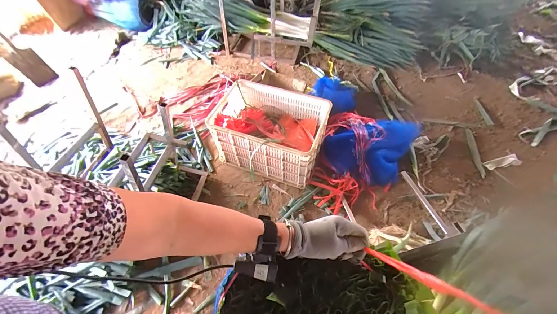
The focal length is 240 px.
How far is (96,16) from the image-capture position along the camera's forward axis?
2.171 metres

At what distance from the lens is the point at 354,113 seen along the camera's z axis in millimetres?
1504

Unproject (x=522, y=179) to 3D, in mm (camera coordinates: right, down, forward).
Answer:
(1384, 126, 1386)

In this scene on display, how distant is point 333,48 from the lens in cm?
204.2

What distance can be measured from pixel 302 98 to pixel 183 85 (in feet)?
3.359

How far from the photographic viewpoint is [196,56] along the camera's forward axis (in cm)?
195.9

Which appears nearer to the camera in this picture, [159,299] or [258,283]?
[258,283]

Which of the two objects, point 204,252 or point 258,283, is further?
point 258,283

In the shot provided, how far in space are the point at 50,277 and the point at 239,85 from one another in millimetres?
1203

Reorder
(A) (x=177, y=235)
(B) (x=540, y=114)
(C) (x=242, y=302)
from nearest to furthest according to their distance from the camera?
(A) (x=177, y=235) → (C) (x=242, y=302) → (B) (x=540, y=114)

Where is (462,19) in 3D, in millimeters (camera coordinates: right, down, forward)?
(1550, -1156, 2056)

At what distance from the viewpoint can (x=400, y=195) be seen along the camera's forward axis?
1304mm

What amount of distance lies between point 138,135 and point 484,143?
87.36 inches

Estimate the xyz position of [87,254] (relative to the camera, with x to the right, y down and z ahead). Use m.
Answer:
(-0.169, 0.086, 0.216)

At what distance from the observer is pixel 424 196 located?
1300mm

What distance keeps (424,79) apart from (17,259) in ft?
7.366

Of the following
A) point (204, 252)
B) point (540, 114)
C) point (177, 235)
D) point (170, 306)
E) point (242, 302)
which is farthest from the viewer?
point (540, 114)

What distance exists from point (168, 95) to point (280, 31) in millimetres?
930

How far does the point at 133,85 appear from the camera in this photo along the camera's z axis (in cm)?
180.0

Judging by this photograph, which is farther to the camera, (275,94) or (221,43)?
(221,43)

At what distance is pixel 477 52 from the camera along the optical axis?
6.230ft

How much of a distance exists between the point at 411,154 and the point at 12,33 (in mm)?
3032

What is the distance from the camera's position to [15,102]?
1700 millimetres
